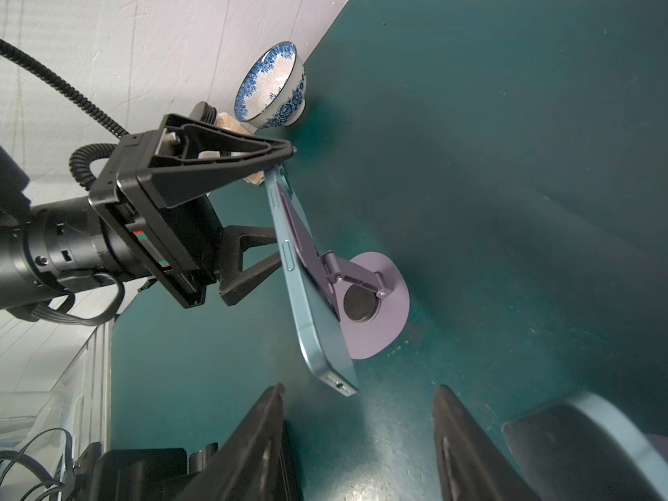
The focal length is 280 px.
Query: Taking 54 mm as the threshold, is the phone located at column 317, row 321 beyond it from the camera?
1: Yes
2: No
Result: 1: Yes
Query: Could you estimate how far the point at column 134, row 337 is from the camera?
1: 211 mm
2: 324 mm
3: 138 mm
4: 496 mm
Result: 4: 496 mm
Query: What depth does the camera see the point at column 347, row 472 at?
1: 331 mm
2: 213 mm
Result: 2: 213 mm
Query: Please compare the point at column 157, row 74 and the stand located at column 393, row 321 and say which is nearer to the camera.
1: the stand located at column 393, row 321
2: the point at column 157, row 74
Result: 1: the stand located at column 393, row 321
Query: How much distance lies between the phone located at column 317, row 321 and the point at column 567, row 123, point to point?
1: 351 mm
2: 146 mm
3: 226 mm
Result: 3: 226 mm
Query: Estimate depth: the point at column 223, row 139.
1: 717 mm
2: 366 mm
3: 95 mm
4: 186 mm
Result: 4: 186 mm
